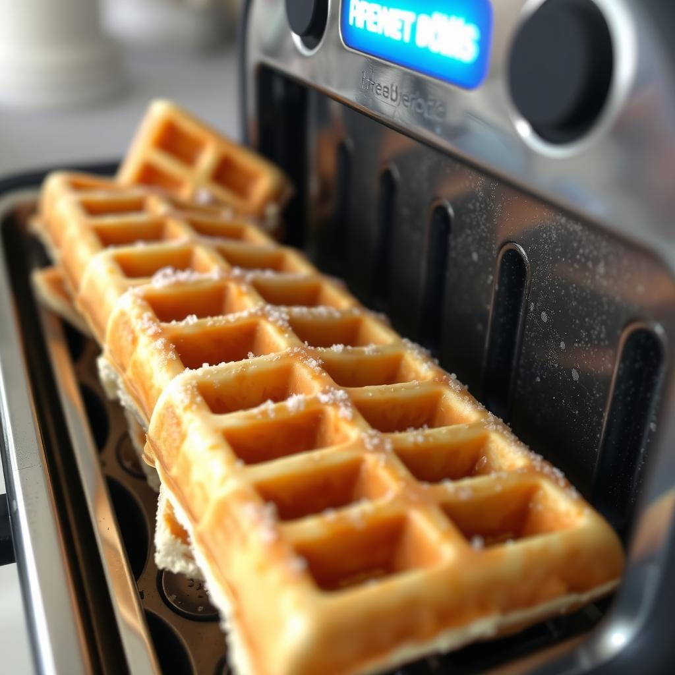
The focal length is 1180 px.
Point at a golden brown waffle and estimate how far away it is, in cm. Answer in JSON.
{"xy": [209, 323], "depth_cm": 29.6}
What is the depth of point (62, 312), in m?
0.358
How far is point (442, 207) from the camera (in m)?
0.310
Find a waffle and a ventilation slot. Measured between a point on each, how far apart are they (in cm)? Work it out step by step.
Waffle: pixel (201, 164), depth ≈ 39.5 cm
Ventilation slot: pixel (627, 424), depth ≈ 25.9 cm
Difference across the image ≈ 13.4 cm
Depth difference = 39.5 - 25.9 = 13.6 cm
Distance = √(difference across the image² + depth difference²) = √(13.4² + 13.6²) = 19.1 cm
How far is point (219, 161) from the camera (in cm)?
39.6
